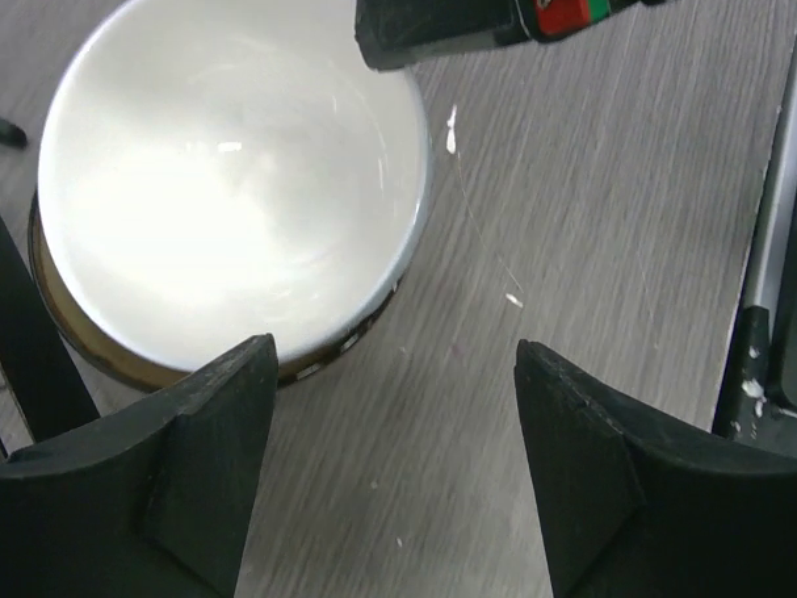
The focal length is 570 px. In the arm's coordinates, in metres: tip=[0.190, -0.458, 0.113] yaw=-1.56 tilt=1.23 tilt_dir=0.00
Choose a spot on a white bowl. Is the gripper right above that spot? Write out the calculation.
White bowl: pixel (235, 167)
Where the gripper would land: (390, 406)
Gap right in the image ≈ -0.054 m
Gap up in the image ≈ 0.070 m
Image right, in the arm's axes = (cos(yaw), sin(yaw)) = (cos(-1.56), sin(-1.56)) = (0.011, -1.000)
Image up, in the arm's axes = (-sin(yaw), cos(yaw)) = (1.000, 0.011)
Move = gap right × image right + gap up × image up = -0.054 × (0.011, -1.000) + 0.070 × (1.000, 0.011) = (0.069, 0.055) m
Goal = tip + move = (0.190, -0.458) + (0.069, 0.055) = (0.259, -0.403) m
Distance to move = √(0.069² + 0.055²) = 0.088 m
Lined up (within 0.02 m)? 0.088 ≥ 0.02, so no
